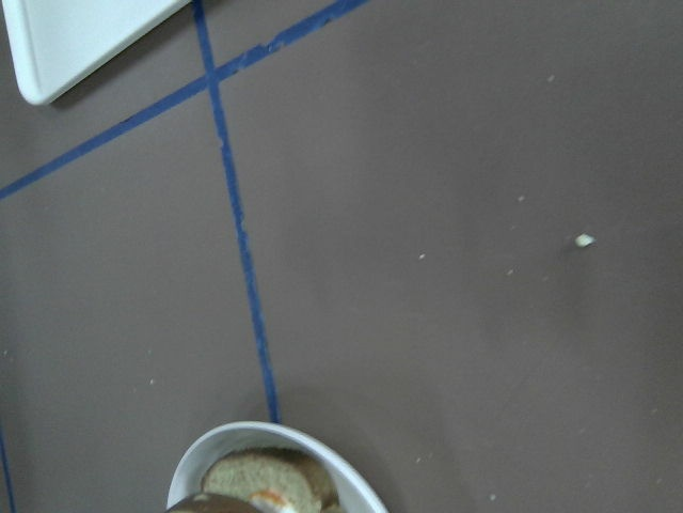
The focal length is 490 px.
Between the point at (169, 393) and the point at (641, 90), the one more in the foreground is the point at (641, 90).
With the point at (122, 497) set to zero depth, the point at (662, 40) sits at -224 millimetres.
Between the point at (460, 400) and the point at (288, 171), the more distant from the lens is the point at (288, 171).
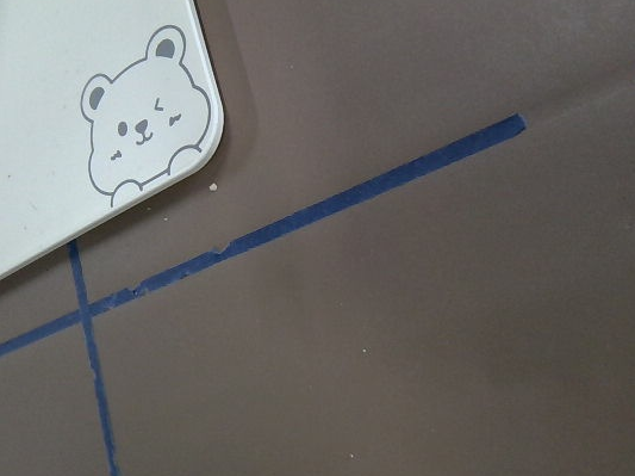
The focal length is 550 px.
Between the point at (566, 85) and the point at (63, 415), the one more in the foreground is the point at (566, 85).
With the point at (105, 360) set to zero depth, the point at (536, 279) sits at -137 millimetres.
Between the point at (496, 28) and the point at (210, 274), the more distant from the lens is the point at (210, 274).
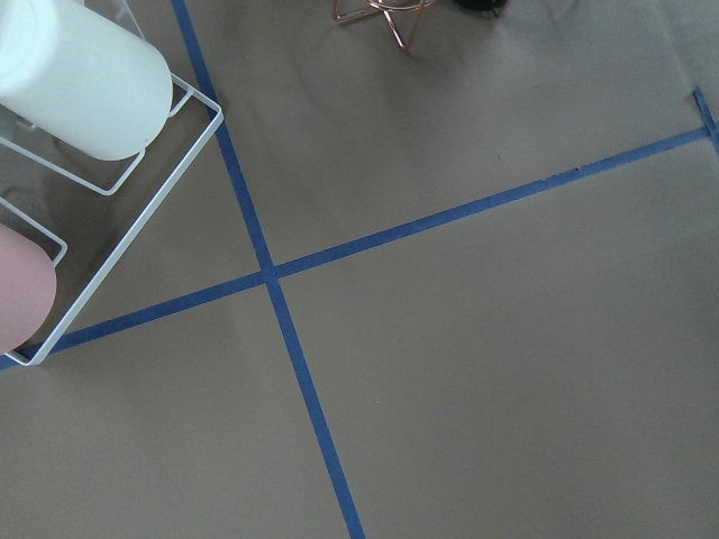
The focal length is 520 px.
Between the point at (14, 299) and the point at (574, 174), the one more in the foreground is the point at (14, 299).
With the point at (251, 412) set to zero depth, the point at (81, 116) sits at -109 millimetres.
